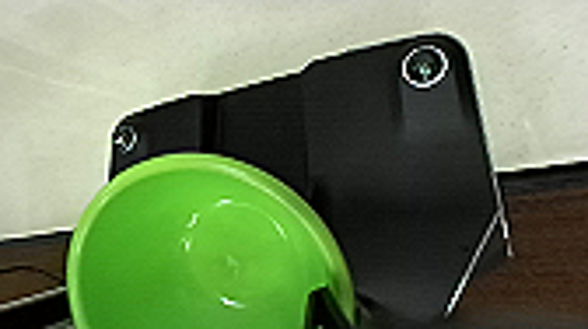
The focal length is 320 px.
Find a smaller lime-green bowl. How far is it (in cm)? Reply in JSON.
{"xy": [211, 253], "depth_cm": 17.2}
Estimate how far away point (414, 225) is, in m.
0.390
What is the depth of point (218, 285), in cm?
17.0
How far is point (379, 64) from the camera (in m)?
0.436
